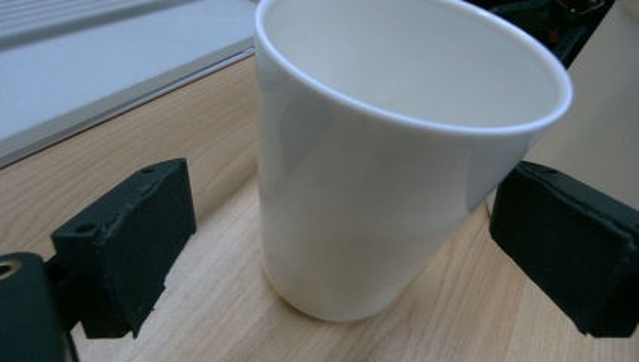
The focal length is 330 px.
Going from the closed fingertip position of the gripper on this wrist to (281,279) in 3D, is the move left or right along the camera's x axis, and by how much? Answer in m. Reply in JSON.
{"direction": "left", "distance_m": 0.024}

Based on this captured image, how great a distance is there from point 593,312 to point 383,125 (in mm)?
57

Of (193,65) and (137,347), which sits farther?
(193,65)

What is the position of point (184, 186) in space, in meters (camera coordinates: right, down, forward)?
(-0.037, 0.001, 0.090)

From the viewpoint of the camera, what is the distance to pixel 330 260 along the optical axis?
3.73 inches

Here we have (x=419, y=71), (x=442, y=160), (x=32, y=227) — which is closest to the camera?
(x=442, y=160)

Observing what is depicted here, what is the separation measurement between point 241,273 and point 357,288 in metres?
0.057

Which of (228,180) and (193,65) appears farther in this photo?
(193,65)

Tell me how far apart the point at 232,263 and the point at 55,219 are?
8.1 cm

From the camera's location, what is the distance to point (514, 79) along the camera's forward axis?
3.50 inches

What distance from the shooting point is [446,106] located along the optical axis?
0.353 feet

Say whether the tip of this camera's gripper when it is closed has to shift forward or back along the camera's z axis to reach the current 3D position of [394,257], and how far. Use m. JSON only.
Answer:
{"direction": "back", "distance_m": 0.022}

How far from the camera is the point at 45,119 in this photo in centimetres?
15.9

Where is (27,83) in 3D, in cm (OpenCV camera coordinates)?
(-15.6, -5.2, 17.4)

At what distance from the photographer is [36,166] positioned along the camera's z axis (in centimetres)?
15.9

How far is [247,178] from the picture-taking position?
17.5cm

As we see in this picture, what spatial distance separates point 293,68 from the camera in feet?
0.199

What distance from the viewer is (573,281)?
0.225 feet

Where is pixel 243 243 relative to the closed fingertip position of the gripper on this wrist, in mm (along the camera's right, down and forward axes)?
(-45, 26, 37)

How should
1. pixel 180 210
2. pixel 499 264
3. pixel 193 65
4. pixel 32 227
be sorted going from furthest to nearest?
pixel 193 65, pixel 499 264, pixel 32 227, pixel 180 210

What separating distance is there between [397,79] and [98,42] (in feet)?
0.667

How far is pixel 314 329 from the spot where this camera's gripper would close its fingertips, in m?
0.060

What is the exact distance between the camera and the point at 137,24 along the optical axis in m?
0.235

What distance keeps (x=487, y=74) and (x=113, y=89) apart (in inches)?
7.37

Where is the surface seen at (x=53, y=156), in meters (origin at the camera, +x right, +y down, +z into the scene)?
(-0.136, -0.013, 0.165)

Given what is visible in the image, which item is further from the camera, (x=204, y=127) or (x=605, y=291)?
(x=204, y=127)

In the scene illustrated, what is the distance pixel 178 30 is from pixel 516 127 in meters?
0.247
